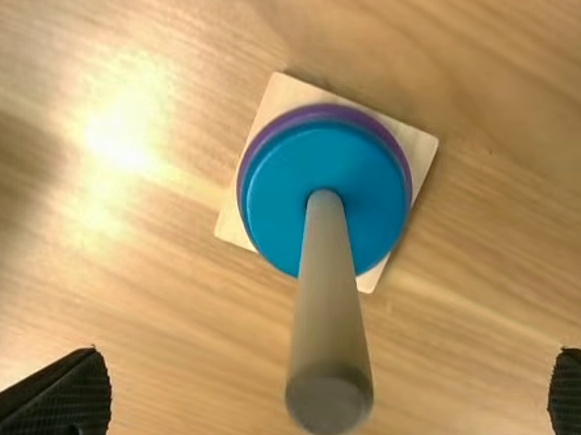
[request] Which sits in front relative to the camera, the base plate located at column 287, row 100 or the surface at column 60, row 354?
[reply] The base plate located at column 287, row 100
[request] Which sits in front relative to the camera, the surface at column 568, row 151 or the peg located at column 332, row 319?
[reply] The peg located at column 332, row 319
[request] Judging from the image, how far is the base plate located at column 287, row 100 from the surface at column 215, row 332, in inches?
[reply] 5.3 inches
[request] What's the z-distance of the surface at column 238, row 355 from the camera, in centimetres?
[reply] 28.8 centimetres
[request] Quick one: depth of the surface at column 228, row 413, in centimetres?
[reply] 29.8 centimetres
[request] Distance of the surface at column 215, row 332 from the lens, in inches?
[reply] 11.2 inches
